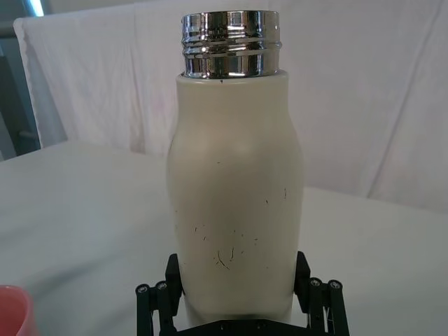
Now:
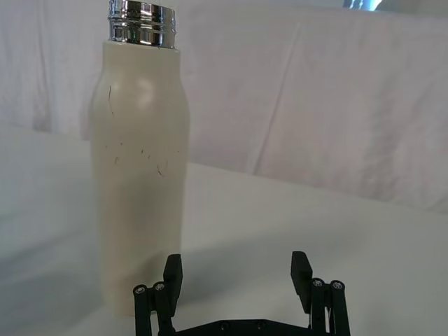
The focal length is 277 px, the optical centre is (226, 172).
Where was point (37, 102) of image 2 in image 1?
[132, 123]
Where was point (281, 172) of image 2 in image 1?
[408, 192]
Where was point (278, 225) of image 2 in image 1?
[429, 285]
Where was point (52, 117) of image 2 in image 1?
[145, 137]
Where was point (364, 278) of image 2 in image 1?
out of view
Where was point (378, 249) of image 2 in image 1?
out of view
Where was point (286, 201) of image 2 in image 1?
[430, 241]
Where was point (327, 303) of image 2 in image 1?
on the gripper
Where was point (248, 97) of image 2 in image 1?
[362, 100]
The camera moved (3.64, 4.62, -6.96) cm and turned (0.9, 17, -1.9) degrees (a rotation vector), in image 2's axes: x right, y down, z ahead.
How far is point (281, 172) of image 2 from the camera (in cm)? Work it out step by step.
Match in image 1: (408, 192)
Lens distortion: small
Without the rotation = (408, 192) rotated by (-0.9, -17, 1.9) degrees = (306, 198)
Shift in y = 198 - 172 = 26 px
Pixels from centre = 198 - 172 = 26 px
Depth = (focal length * move down - pixels from centre * move ahead) / shift = (277 * 4.62 - 26 * (-6.96)) / 26 = (1279.74 - (-180.96)) / 26 = 1460.7 / 26 = 56.2 cm
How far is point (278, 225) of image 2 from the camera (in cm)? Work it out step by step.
Match in image 1: (429, 285)
Lens distortion: small
Without the rotation = (429, 285) rotated by (-0.9, -17, 1.9) degrees = (320, 278)
Shift in y = 278 - 225 = 53 px
Pixels from centre = 278 - 172 = 106 px
Depth = (focal length * move down - pixels from centre * move ahead) / shift = (277 * 4.62 - 106 * (-6.96)) / 53 = (1279.74 - (-737.76)) / 53 = 2017.5 / 53 = 38.1 cm
